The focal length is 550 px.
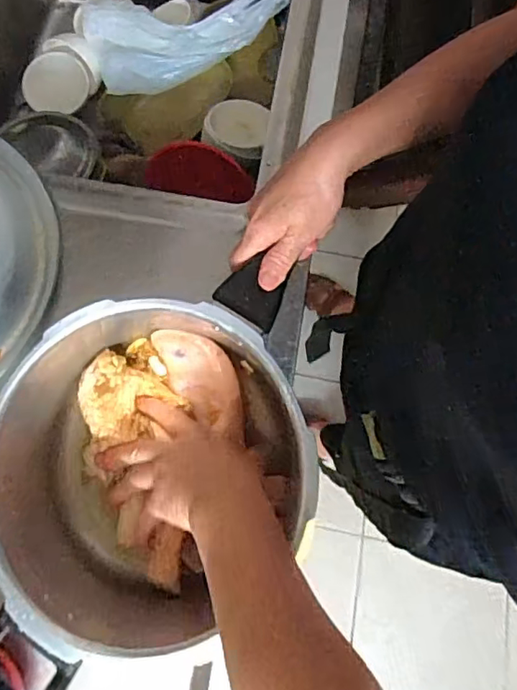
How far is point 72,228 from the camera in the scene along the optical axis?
589mm

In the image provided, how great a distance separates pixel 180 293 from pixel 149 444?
16.9 cm

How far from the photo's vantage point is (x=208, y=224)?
586mm

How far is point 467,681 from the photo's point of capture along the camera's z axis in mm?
1355

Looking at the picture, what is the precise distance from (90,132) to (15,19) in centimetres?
35.0

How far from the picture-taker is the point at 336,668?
1.064 feet

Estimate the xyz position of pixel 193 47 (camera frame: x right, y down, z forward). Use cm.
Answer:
(-10.1, -47.1, 77.1)

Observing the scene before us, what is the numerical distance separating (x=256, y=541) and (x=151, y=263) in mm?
315

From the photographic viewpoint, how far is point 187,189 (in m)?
0.840

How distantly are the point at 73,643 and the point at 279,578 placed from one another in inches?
5.79

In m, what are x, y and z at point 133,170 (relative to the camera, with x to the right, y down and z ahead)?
(-0.197, -0.287, 0.817)

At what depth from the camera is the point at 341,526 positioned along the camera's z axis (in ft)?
4.544

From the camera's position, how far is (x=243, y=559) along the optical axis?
1.264 ft

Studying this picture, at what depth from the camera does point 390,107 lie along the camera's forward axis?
1.243ft

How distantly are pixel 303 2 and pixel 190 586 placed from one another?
0.656 metres

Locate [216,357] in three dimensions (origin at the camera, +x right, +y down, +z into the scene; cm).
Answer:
(-4.1, 0.0, 53.8)

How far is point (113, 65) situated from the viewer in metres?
0.820

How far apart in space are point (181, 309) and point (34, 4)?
88.3 centimetres
